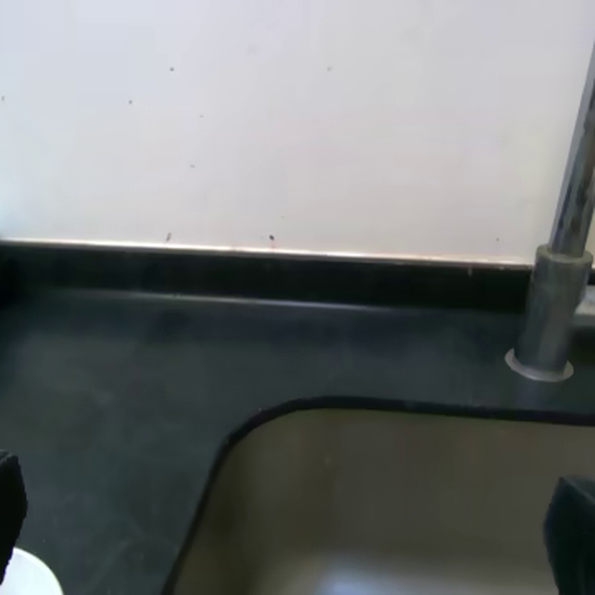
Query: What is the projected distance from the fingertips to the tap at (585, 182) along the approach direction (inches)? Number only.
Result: 11.2
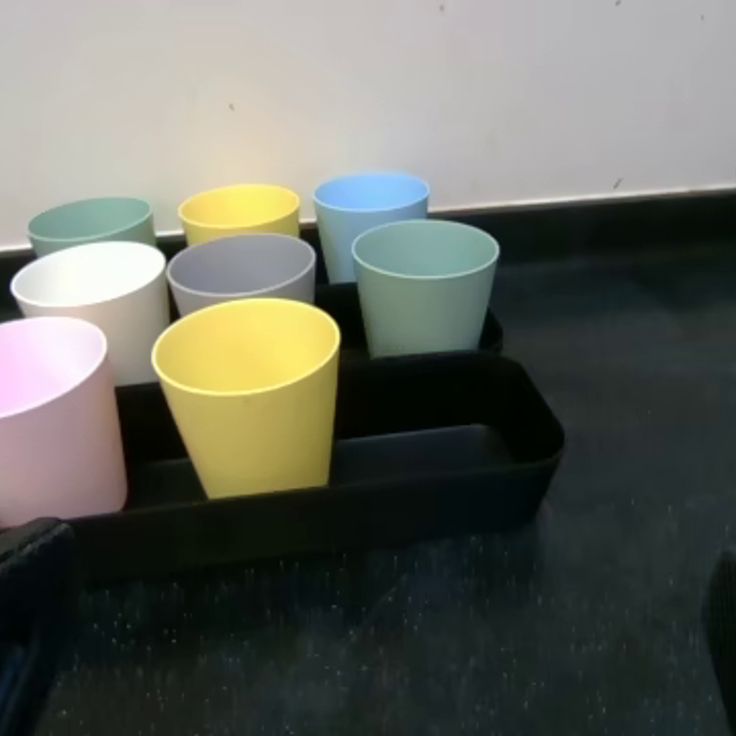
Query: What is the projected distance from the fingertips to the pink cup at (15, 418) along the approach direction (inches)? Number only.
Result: 4.8
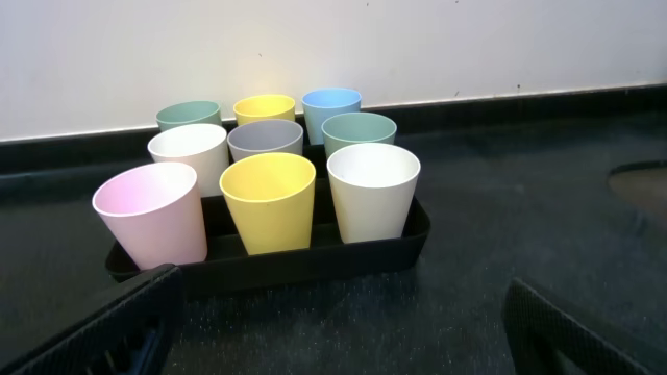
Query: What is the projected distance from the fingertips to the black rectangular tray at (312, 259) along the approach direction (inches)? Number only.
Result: 5.5
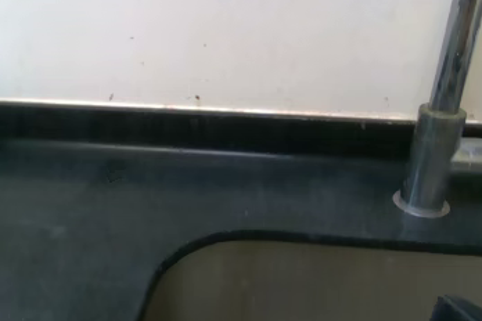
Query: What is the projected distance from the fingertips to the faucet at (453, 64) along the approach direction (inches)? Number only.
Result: 11.3
